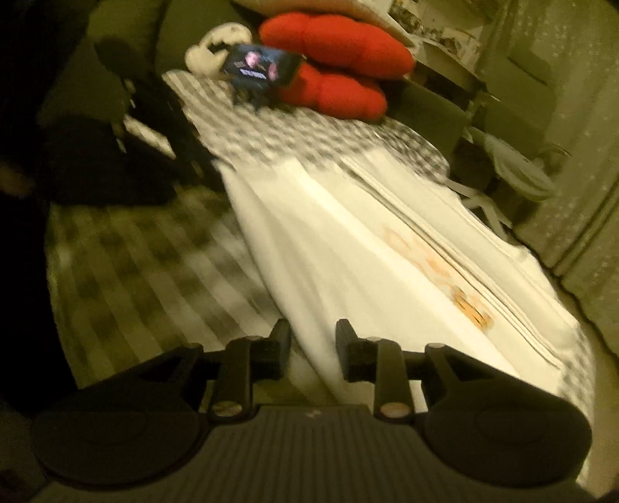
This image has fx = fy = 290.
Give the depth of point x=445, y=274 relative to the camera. In this image, the depth of point x=445, y=274 is roughly 24.7 centimeters.
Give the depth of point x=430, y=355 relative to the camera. In this image, the depth of point x=430, y=355 is roughly 7.8 centimeters.
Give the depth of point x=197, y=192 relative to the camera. In this image, the depth of point x=197, y=192 is roughly 23.4 centimeters.
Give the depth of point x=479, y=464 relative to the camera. In this image, the depth of point x=479, y=464 is roughly 3.4 centimeters.
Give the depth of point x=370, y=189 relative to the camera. In this image, the depth of point x=370, y=189 is roughly 30.8 centimeters.
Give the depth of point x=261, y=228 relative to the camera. In this image, the depth of point x=261, y=228 is roughly 17.4 centimeters.
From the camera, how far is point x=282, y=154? Measured from the camera, point x=282, y=154 is 32.1 centimeters away.
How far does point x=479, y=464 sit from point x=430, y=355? Going straight from point x=430, y=355 to point x=479, y=464 covers 4.4 centimeters.
